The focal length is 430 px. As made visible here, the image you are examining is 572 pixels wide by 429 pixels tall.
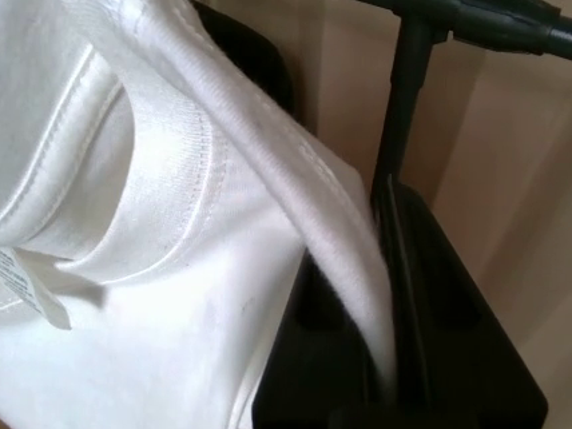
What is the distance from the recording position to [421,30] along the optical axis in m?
0.246

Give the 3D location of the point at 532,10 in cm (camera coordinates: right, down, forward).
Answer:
(12.7, -10.6, 20.8)

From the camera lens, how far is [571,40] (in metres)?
0.204

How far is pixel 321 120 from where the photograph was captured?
66.9cm

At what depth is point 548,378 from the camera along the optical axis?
0.749m

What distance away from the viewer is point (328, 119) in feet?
2.192

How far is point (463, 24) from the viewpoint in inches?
8.96

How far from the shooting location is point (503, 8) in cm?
21.5

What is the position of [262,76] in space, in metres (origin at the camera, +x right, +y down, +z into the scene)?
(-0.027, -0.166, 0.527)

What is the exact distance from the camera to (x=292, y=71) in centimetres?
63.7

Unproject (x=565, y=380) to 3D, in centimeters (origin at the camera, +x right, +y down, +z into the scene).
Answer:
(51.0, 30.4, 73.0)

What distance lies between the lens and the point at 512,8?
0.699 feet
